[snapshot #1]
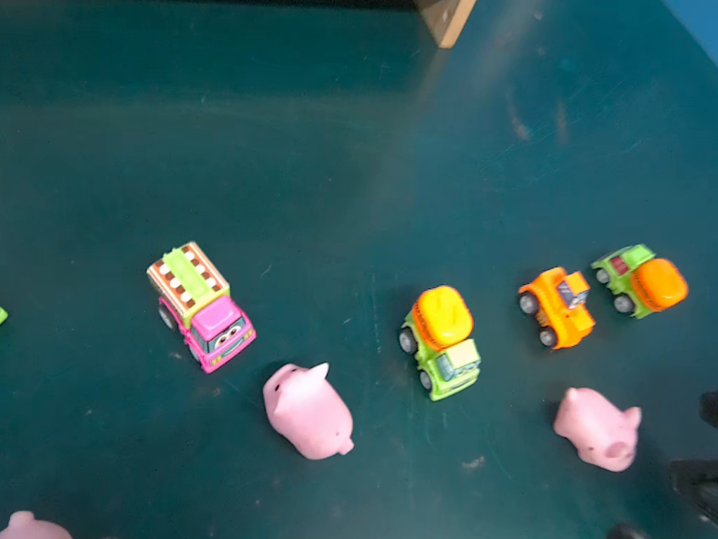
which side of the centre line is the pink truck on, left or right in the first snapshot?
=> left
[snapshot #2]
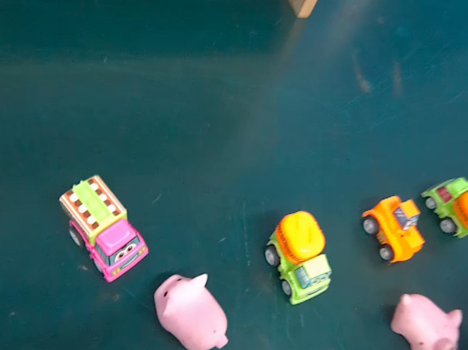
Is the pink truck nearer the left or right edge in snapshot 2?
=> left
